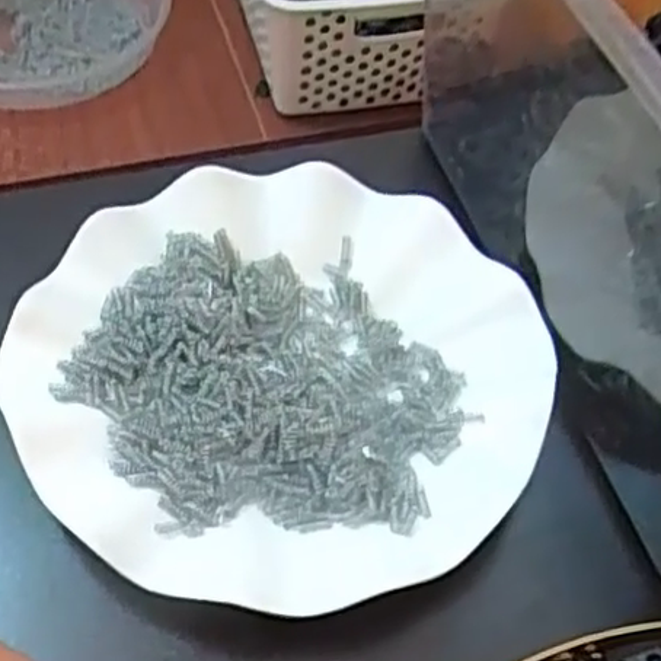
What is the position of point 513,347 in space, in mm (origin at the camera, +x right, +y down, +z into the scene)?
(66, 6, 331)

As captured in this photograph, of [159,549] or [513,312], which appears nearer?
[159,549]

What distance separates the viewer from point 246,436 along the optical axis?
304mm

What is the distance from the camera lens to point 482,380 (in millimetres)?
327

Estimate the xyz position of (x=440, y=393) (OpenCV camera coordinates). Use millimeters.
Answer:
(39, 23, 327)

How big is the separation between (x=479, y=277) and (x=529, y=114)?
0.325 ft

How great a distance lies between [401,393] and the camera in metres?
0.328

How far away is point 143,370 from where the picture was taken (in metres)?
0.320

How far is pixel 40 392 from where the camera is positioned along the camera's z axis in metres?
0.306

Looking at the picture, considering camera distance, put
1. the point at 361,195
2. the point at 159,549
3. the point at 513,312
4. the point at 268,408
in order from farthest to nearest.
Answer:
1. the point at 361,195
2. the point at 513,312
3. the point at 268,408
4. the point at 159,549

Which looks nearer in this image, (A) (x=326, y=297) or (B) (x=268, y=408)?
(B) (x=268, y=408)

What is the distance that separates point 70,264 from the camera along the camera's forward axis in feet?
1.110

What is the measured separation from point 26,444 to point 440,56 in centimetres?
25.1

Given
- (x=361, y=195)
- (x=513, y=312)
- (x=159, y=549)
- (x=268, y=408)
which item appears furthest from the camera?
(x=361, y=195)

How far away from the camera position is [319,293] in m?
0.359

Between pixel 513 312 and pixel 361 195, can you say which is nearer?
pixel 513 312

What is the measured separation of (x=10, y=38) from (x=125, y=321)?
22.59 inches

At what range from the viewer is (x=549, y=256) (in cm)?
35.5

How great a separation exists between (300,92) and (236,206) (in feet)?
1.332

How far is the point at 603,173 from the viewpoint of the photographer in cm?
37.8

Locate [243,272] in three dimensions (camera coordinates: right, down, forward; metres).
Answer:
(-0.034, -0.022, 0.351)

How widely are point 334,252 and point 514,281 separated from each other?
72 mm

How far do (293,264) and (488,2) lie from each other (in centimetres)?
44.9
